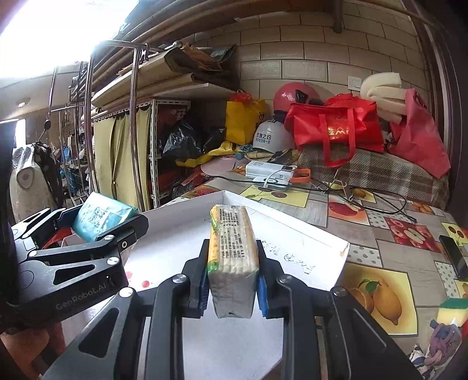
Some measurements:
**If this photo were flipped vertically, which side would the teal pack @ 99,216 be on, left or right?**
left

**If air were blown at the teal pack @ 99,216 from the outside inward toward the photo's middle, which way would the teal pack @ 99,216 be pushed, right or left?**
right

